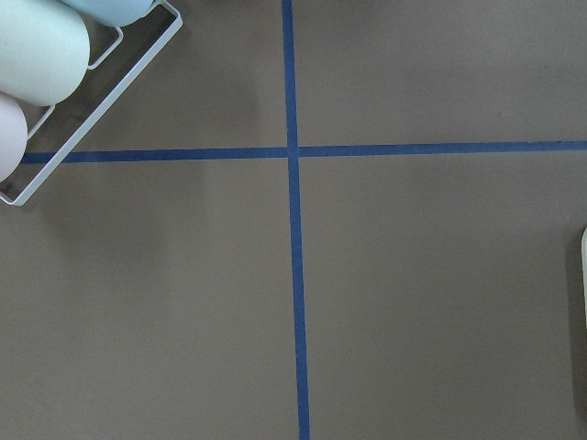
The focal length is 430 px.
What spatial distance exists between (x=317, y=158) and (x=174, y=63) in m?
0.159

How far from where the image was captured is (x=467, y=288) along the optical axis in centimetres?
40.5

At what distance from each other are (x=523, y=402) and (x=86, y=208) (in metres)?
0.443

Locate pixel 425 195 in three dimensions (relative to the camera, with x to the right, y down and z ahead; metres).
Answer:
(0.125, -0.026, 0.407)

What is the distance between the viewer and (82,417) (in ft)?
1.218

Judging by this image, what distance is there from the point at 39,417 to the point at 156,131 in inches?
10.69

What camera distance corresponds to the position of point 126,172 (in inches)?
15.25

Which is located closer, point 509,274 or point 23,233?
point 23,233

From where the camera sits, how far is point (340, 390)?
0.390m

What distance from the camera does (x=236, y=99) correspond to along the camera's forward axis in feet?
1.310

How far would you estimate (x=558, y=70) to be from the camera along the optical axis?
425 millimetres

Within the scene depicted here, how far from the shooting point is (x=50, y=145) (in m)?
0.382

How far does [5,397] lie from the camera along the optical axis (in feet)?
1.206

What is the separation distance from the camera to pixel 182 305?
0.384 metres

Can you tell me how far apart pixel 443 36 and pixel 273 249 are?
267mm

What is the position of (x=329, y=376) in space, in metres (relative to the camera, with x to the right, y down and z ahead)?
(0.033, 0.141, 0.390)

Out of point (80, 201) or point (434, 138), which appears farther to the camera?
point (434, 138)

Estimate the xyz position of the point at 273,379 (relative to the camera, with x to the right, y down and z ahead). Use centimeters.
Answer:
(-1.8, 14.2, 38.6)

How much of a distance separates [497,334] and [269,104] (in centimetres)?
30.6

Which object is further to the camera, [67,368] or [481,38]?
[481,38]

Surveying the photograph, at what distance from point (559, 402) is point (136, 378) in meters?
0.394
